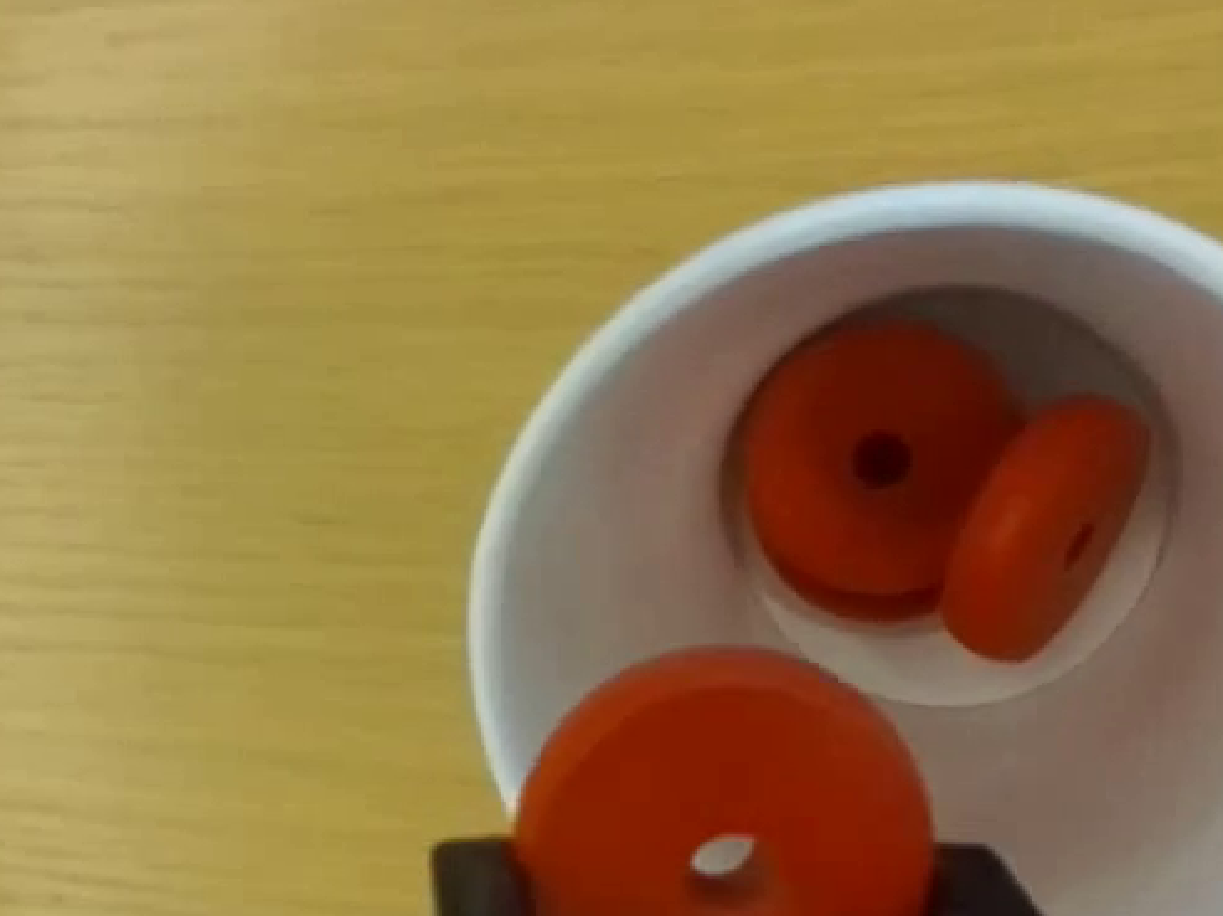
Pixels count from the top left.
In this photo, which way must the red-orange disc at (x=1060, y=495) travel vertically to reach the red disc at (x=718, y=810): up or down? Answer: Down
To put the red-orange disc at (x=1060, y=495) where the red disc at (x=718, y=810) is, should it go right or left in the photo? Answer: Left
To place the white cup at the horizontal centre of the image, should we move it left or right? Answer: Left
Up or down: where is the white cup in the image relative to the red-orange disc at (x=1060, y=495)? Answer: Down
